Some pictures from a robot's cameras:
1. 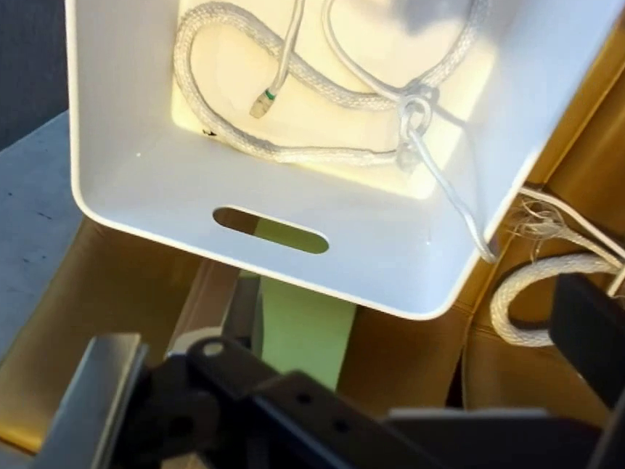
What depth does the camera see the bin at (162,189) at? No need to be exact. 0.40 m
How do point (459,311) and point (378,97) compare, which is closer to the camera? Point (378,97)
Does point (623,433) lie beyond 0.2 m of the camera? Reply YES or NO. NO
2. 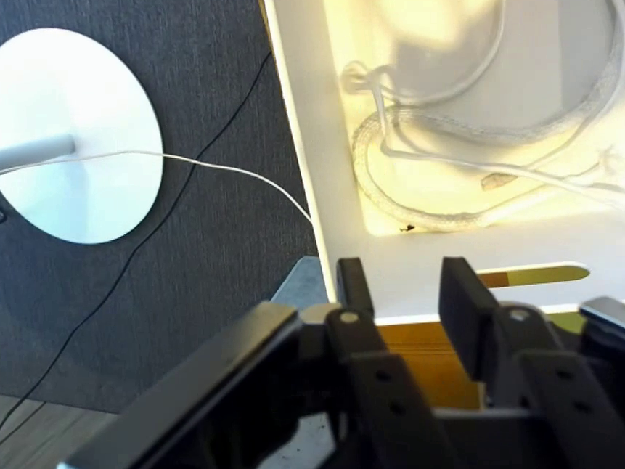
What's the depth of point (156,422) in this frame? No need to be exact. 0.09 m
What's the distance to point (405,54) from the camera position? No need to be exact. 0.48 m
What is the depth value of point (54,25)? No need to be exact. 1.30 m
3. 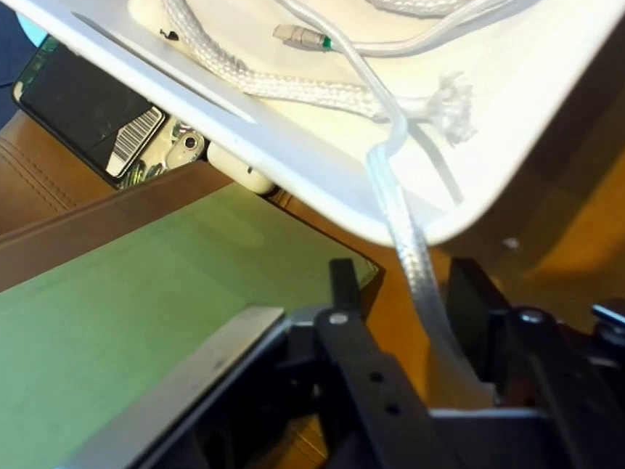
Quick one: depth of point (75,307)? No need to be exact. 0.23 m
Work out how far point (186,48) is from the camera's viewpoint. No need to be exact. 0.33 m
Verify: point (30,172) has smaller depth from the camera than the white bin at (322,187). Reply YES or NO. NO
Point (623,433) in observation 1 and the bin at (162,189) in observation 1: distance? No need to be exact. 0.36 m
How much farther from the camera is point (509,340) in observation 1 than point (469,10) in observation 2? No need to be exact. 0.08 m
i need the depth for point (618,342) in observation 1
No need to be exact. 0.13 m
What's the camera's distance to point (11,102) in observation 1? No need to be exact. 1.33 m
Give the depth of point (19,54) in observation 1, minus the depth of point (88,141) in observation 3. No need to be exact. 0.90 m
